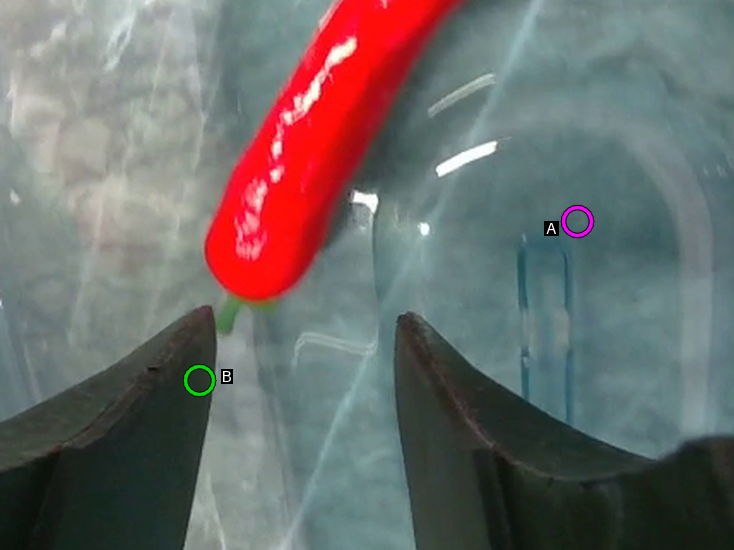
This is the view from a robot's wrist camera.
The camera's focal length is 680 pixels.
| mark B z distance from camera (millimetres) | 135 |
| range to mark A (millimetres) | 180 |
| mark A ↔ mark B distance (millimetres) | 106 |
